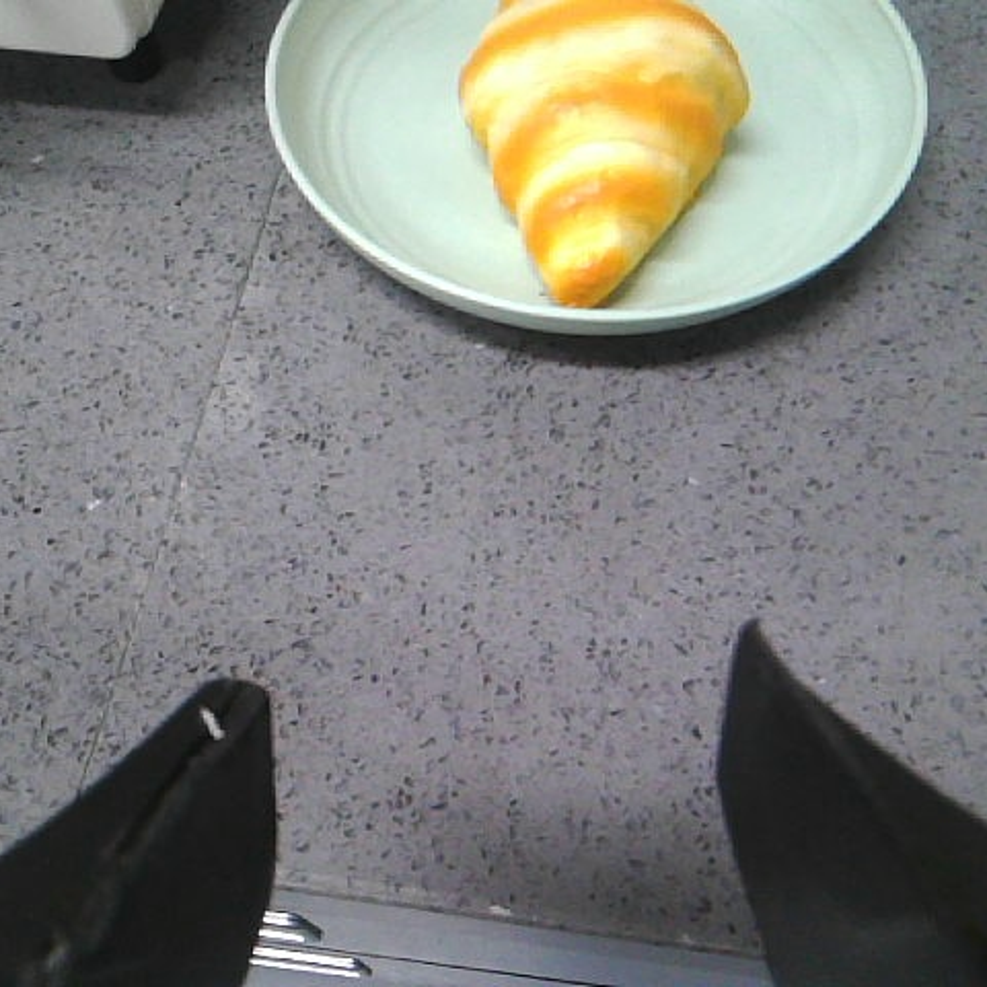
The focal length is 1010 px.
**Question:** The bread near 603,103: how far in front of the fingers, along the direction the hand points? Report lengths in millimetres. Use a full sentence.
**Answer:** The approach depth from the fingertips to the bread near 603,103 is about 195 mm.

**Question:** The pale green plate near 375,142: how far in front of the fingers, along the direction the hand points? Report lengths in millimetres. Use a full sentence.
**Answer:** The approach depth from the fingertips to the pale green plate near 375,142 is about 241 mm.

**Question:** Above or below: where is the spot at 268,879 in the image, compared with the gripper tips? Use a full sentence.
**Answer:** The spot at 268,879 appears below the gripper tips in the image.

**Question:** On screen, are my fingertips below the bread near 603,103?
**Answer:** Yes.

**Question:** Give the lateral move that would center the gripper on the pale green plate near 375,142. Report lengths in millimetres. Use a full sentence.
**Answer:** Measured left/right from the fingertips, the pale green plate near 375,142 sits 35 mm left.

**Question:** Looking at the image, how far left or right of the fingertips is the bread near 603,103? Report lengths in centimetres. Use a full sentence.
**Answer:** With respect to the gripper tips, the lateral displacement of the bread near 603,103 is 3.1 cm right.

